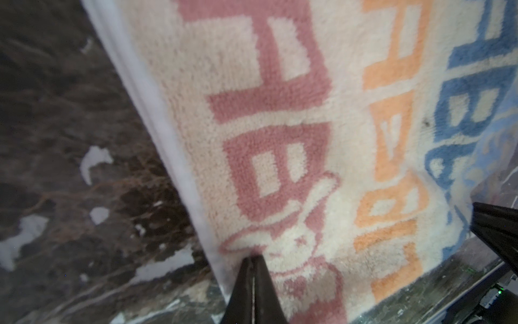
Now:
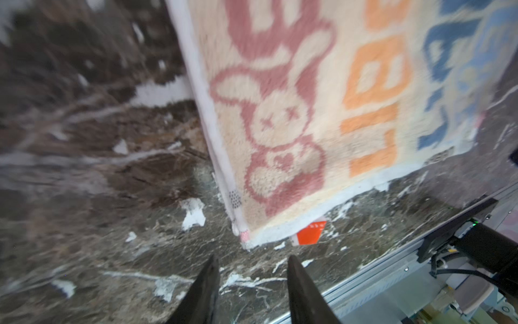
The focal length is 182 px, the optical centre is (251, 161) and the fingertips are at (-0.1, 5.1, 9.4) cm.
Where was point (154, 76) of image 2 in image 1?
[154, 256]
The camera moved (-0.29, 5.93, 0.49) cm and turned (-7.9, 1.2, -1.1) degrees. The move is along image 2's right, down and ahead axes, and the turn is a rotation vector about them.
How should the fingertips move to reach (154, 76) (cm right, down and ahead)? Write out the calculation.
Same point in image 1: (154, 256)
Lens distortion: small
Corrected for the turn = (154, 256) rotated by (7.9, -1.2, 1.1) degrees = (153, 225)
Disparity in y = 225 − 76 = 149 px
Pixels from centre = 225 − 161 = 64 px
Depth = (focal length × move down − pixels from centre × move ahead) / disparity = (182 × 5.93 − 64 × 0.49) / 149 = (1079.26 − 31.36) / 149 = 1047.9 / 149 = 7.0 cm
Right of the camera ≈ -3.8 cm
Down from the camera ≈ -3.1 cm
From the fingertips = (right, down, depth) − fingertips = (-3.8, -3.1, 7.0) − (-0.1, 5.1, 9.4) = (-3.7, -8.2, -2.4) cm
If I closed now, would that point be between the fingertips? no
